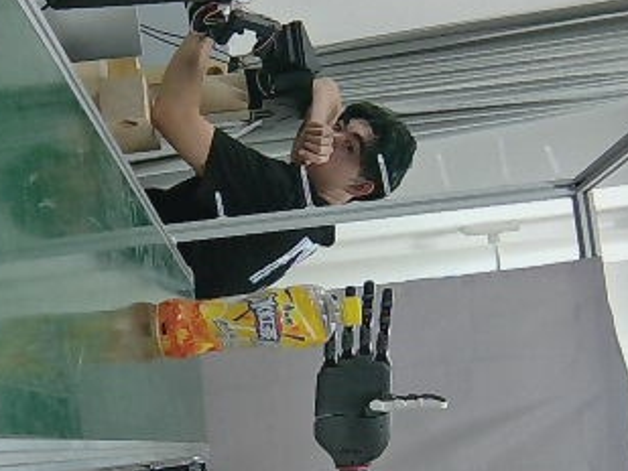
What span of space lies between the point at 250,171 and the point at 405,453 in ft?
2.34

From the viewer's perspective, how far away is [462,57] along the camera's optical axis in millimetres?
2896

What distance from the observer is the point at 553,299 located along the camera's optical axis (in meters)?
1.76

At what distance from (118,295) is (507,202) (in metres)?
1.16

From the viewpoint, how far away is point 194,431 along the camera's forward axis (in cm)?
126.5

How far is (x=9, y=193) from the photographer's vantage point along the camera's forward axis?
47.0 centimetres

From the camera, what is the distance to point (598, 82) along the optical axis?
307.0cm

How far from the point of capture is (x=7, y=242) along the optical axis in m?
0.46

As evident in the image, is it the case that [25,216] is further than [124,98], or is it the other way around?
[124,98]

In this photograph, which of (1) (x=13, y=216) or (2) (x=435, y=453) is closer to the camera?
(1) (x=13, y=216)

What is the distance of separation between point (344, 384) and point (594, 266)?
632 millimetres

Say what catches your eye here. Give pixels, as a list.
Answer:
- bottle (246, 321)
- person (267, 181)

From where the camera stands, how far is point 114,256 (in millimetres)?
797

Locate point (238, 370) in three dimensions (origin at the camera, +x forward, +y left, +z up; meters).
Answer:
(1.710, 0.137, -0.248)

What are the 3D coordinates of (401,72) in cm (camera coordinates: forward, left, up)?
(295.0, -25.7, 48.9)

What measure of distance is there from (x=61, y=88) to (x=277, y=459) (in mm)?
1160

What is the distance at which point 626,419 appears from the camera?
1727 millimetres

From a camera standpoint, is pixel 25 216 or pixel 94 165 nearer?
pixel 25 216
